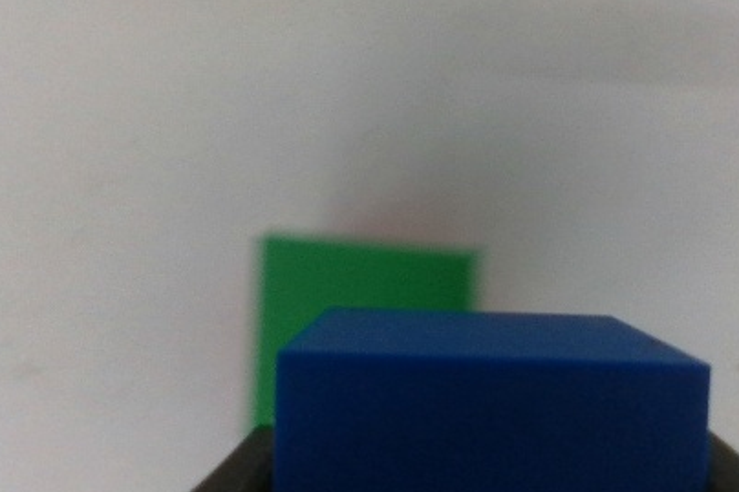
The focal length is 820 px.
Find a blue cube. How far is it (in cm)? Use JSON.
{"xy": [489, 481], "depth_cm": 10.0}
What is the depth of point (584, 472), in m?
0.10
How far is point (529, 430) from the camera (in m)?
0.10
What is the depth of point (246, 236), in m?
0.29
